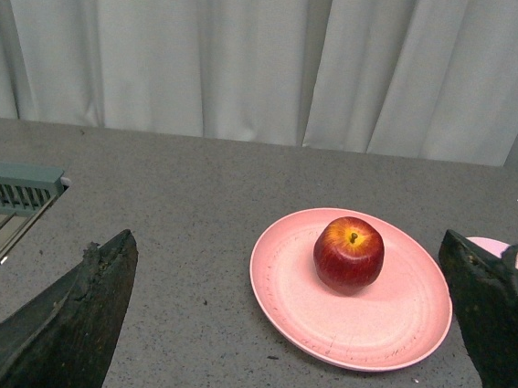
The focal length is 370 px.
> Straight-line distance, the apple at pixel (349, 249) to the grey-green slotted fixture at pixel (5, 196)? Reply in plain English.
My estimate is 59.3 cm.
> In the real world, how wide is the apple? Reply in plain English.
Something like 7.4 cm.
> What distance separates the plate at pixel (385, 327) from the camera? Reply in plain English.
Close to 39.5 cm.
